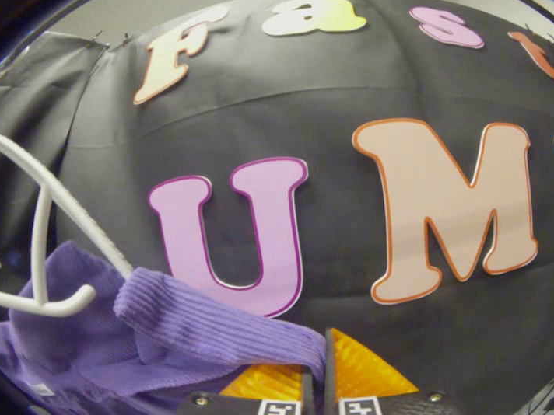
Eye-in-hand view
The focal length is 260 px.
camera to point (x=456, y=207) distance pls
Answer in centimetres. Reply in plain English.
Point (x=456, y=207) sits about 29.1 cm away.
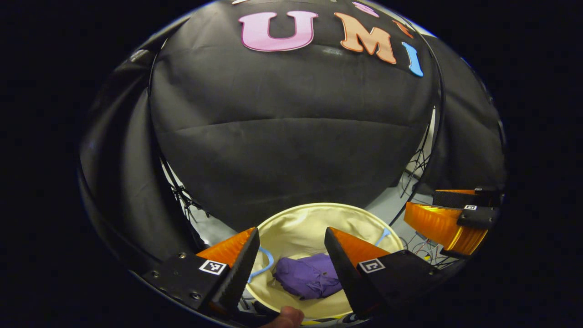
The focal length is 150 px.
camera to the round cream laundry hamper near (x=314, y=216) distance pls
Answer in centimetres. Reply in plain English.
The round cream laundry hamper near (x=314, y=216) sits about 35.0 cm away.
